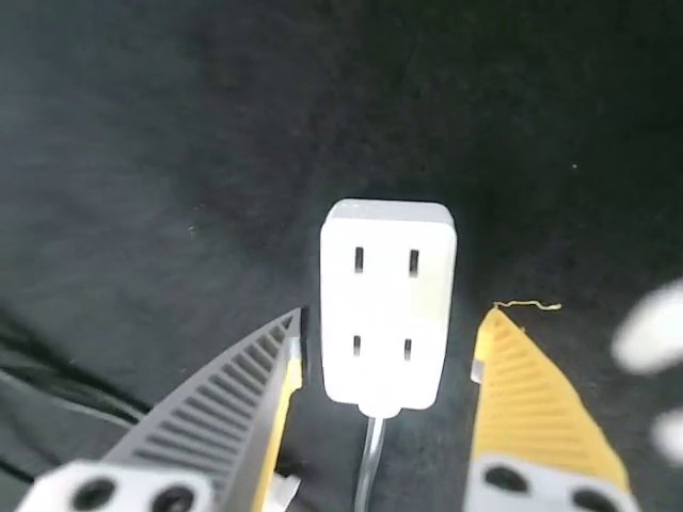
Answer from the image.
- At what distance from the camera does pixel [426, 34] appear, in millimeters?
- 111 millimeters
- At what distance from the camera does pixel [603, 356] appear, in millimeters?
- 131 millimeters
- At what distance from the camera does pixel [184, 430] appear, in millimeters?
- 87 millimeters
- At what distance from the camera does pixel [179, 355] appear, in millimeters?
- 148 millimeters
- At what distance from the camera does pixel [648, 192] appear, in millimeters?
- 115 millimeters
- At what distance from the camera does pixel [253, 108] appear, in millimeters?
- 121 millimeters
